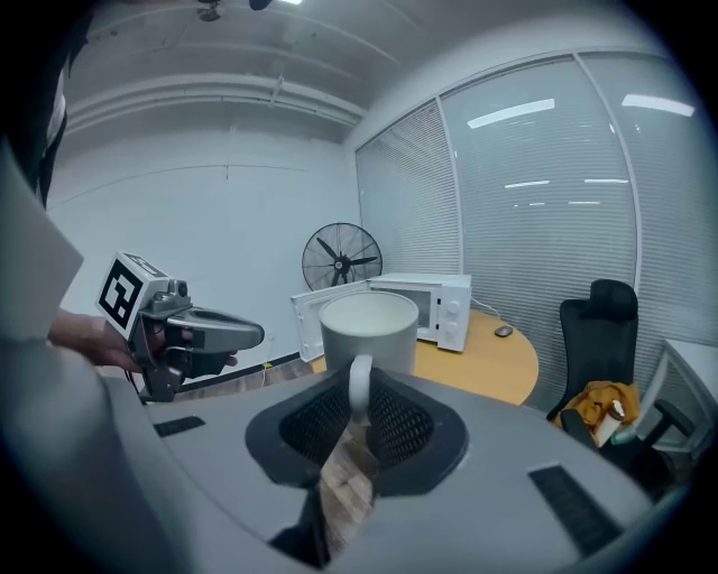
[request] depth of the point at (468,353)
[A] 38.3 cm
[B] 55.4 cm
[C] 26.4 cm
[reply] B
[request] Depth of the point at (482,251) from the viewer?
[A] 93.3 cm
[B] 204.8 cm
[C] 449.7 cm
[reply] A
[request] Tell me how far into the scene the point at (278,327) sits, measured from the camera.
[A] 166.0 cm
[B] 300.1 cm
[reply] A
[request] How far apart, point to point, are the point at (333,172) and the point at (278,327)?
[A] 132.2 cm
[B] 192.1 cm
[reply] B
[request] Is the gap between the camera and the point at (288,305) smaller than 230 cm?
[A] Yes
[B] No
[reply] A
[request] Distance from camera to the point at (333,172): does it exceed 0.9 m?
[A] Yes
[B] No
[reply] A
